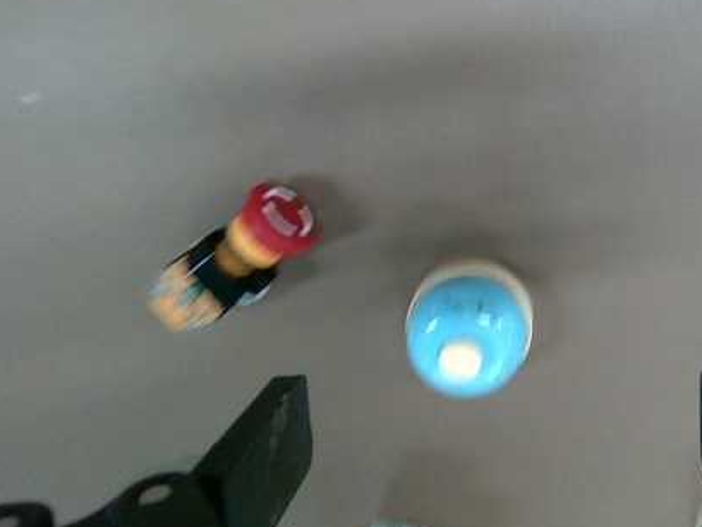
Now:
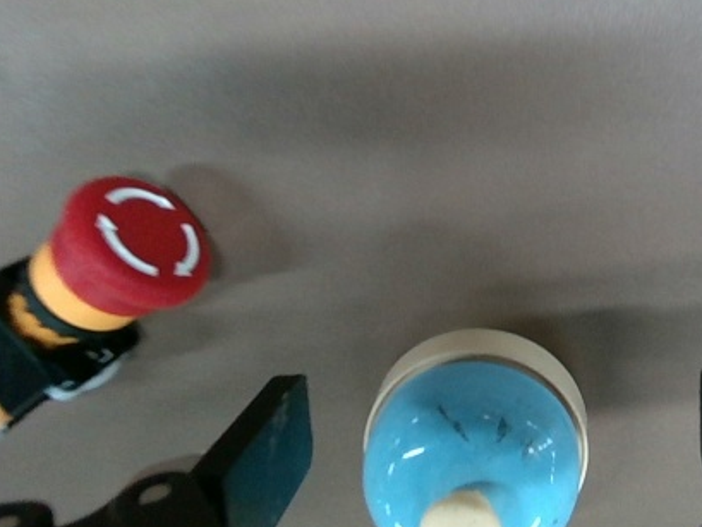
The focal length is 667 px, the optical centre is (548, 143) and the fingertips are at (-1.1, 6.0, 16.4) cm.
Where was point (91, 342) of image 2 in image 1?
[258, 273]
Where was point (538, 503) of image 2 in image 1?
[501, 349]
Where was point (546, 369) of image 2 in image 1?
[510, 281]
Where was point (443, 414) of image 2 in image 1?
[447, 305]
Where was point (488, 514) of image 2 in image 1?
[474, 352]
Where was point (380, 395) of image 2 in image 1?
[413, 300]
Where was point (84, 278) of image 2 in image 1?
[255, 239]
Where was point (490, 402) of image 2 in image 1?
[474, 298]
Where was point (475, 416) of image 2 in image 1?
[465, 305]
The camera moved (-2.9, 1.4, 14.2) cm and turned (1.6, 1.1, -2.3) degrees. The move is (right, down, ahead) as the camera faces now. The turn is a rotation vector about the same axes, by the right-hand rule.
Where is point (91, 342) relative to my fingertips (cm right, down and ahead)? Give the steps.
Same point in image 1: (258, 273)
Lens distortion: small
Corrected for the turn = (258, 273) rotated by (-1.6, -1.1, 2.3) degrees = (235, 281)
Disparity in x = 235 - 91 = 144 px
Pixels from centre = 235 - 548 = -313 px
Depth = (focal length · move right - pixels from centre · move ahead) / disparity = (667 · (-2.9) - (-313) · 14.2) / 144 = (-1934.3 - (-4444.6)) / 144 = 2510.3 / 144 = 17.4 cm
Right of the camera ≈ -12.1 cm
Down from the camera ≈ 5.3 cm
From the fingertips = (right, down, depth) - fingertips = (-12.1, 5.3, 17.4) - (-1.1, 6.0, 16.4) = (-11.0, -0.7, 1.0) cm
If I closed now, would that point be between the fingertips? no
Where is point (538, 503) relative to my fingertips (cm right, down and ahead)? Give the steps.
Same point in image 1: (501, 349)
Lens distortion: small
Corrected for the turn = (501, 349) rotated by (-1.6, -1.1, 2.3) degrees = (479, 368)
Disparity in y = 368 - 503 = -135 px
Pixels from centre = 368 - 143 = 225 px
Depth = (focal length · move down - pixels from centre · move ahead) / disparity = (667 · 1.4 - 225 · 14.2) / (-135) = (933.8 - 3195) / (-135) = -2261.2 / (-135) = 16.7 cm
Right of the camera = (x - centre x) · depth / focal length = (538 - 548) · 16.7 / 667 = -0.3 cm
Down from the camera = (y - centre y) · depth / focal length = (503 - 143) · 16.7 / 667 = 9.0 cm
From the fingertips = (right, down, depth) - fingertips = (-0.3, 9.0, 16.7) - (-1.1, 6.0, 16.4) = (0.8, 3.0, 0.3) cm
If I closed now, would that point be between the fingertips? no
